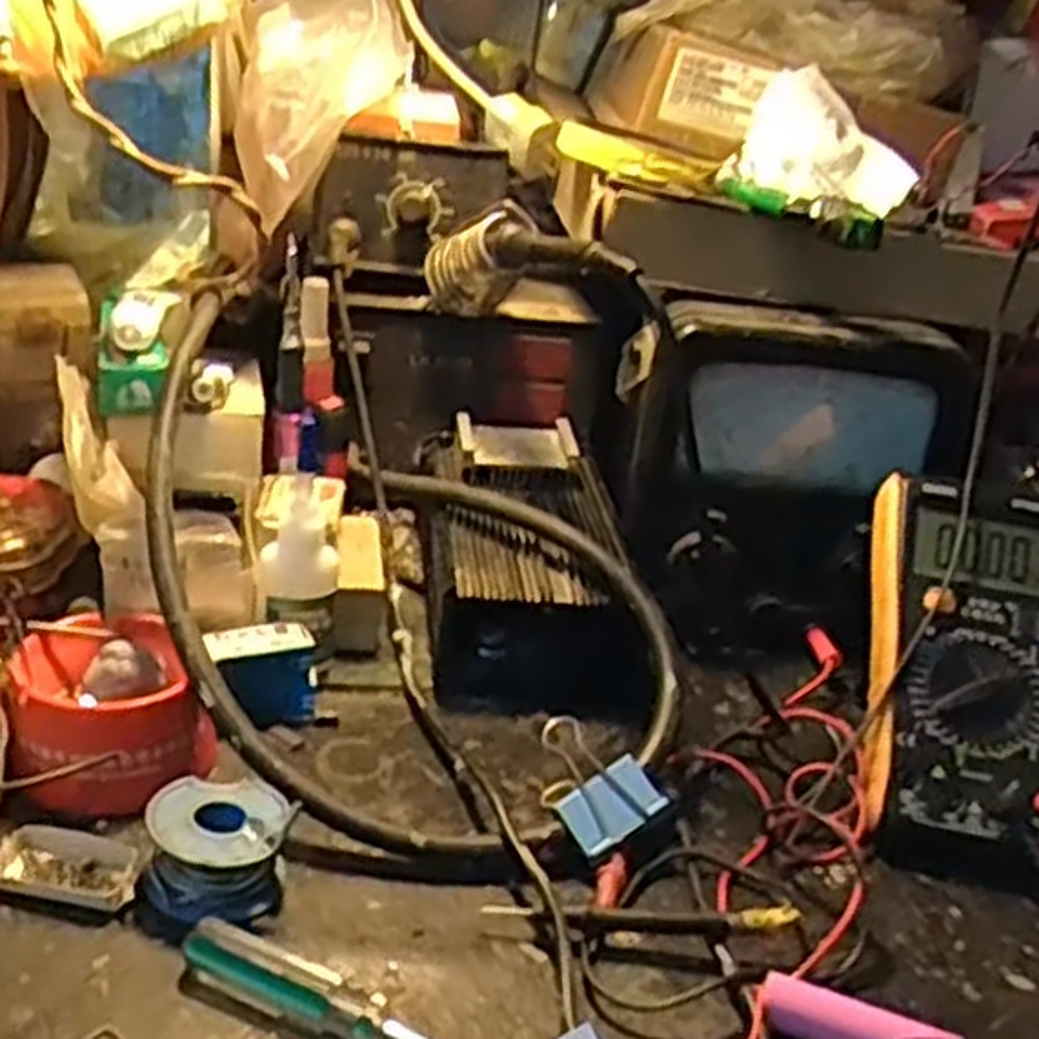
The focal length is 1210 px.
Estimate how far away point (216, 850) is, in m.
0.434
